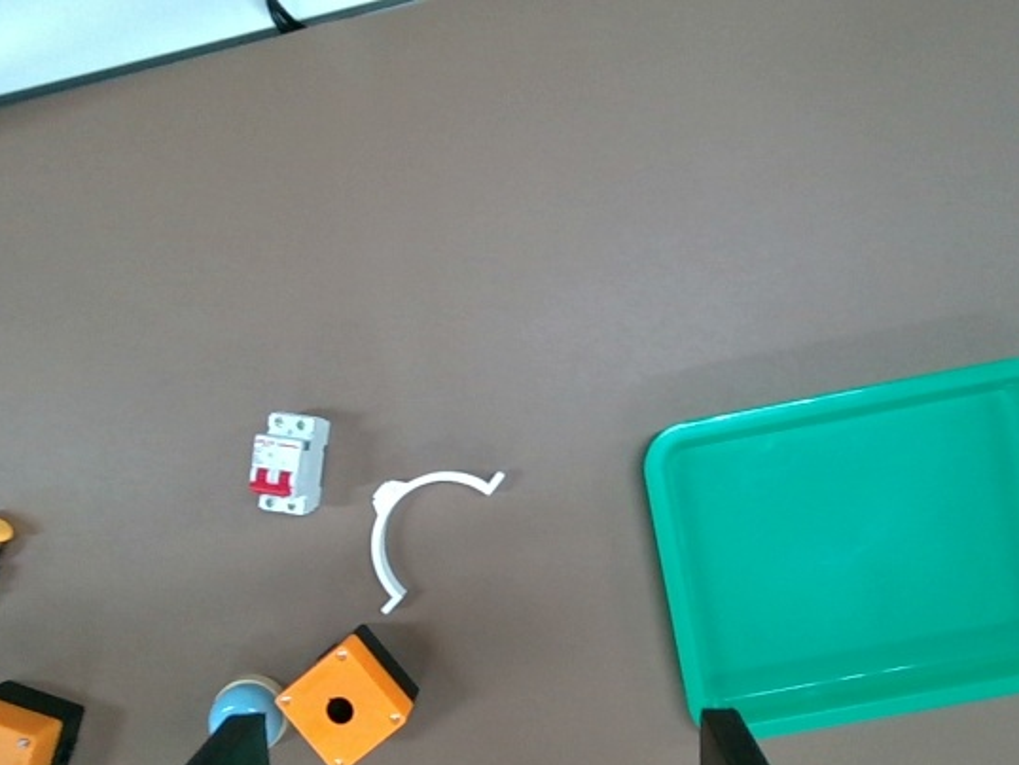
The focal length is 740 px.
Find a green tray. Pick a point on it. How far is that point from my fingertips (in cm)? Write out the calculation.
Where the fingertips would meet: pixel (484, 724), depth ≈ 16.4 cm
Green tray: pixel (875, 557), depth ≈ 60.5 cm
Ahead = object depth - fingertip depth = 60.5 - 16.4 = 44.1 cm
Right of the fingertips ≈ 29.5 cm
Down from the fingertips ≈ 2.3 cm
Straight-line distance = √(ahead² + right² + down²) = √(44.1² + 29.5² + 2.3²) = 53.1 cm
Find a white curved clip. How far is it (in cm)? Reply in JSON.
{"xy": [396, 491], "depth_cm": 60.4}
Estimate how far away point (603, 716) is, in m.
0.62
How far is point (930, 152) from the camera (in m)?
0.58
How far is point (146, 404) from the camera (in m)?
0.62
